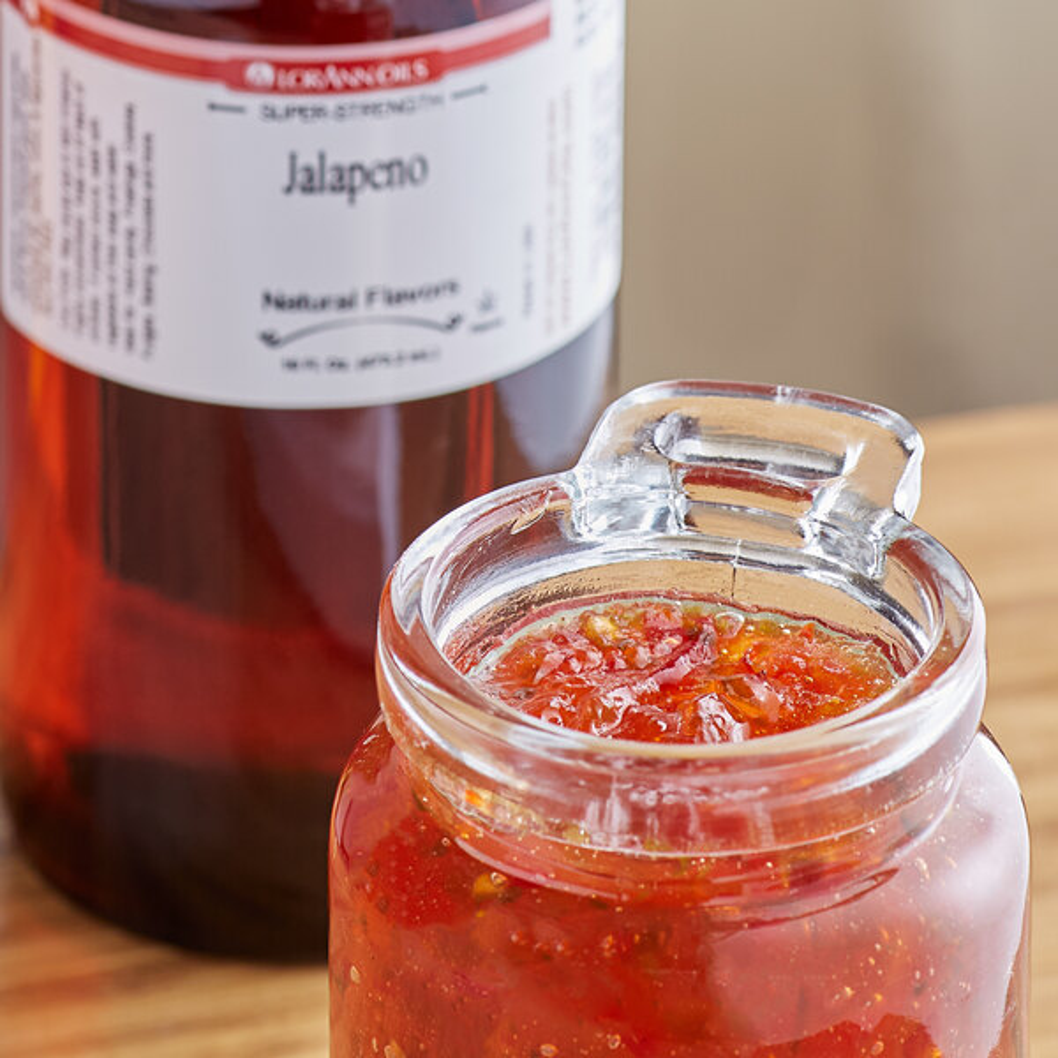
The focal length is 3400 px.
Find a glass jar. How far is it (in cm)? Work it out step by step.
Pixel: (685, 833)
Edges: (335, 1055), (938, 547)
Size in the image = √((938 - 335)² + (1055 - 547)²) = 788 px
Real size ≈ 7.2 cm
Distance from the camera = focal length × real size / size in the image = 3400 × 7.2 / 788 = 31.1 cm
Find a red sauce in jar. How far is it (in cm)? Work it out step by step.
Pixel: (655, 949)
Edges: (332, 875), (1020, 896)
Size in the image = √((1020 - 332)² + (896 - 875)²) = 688 px
Real size ≈ 6.3 cm
Distance from the camera = focal length × real size / size in the image = 3400 × 6.3 / 688 = 31.1 cm
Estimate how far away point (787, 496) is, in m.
0.341
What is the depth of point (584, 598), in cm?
34.2
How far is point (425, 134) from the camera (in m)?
0.406
